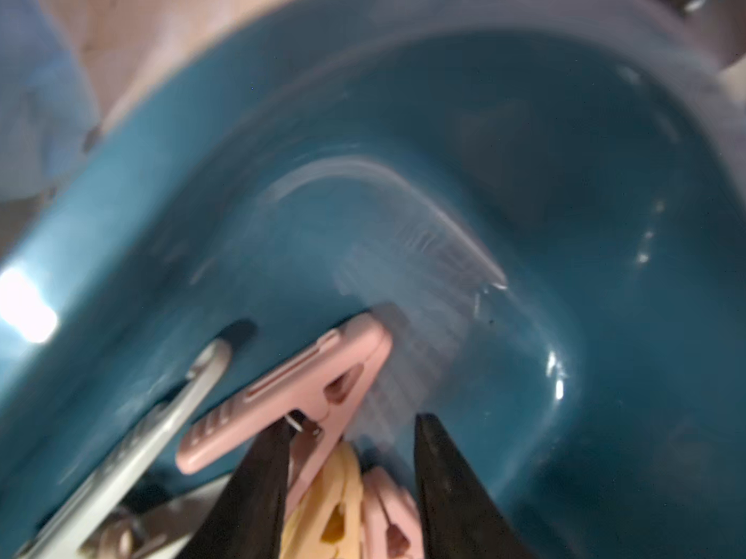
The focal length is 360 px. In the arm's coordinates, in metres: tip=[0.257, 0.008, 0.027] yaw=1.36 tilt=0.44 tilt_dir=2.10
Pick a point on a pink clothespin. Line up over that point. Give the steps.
Pink clothespin: at (319, 385)
Spot straight below the gripper: (345, 443)
Offset right in the image ≈ -0.008 m
Offset up in the image ≈ 0.019 m
Image right, in the arm's axes = (cos(yaw), sin(yaw)) = (cos(1.36), sin(1.36)) = (0.209, 0.978)
Image up, in the arm's axes = (-sin(yaw), cos(yaw)) = (-0.978, 0.209)
Move = offset right × image right + offset up × image up = -0.008 × (0.209, 0.978) + 0.019 × (-0.978, 0.209) = (-0.020, -0.004) m
New position = tip + move = (0.257, 0.008) + (-0.020, -0.004) = (0.237, 0.004) m
Distance to move = √((-0.020)² + (-0.004)²) = 0.02040 m
Lined up already (within 0.02 m)? 0.02040 ≥ 0.02, so no
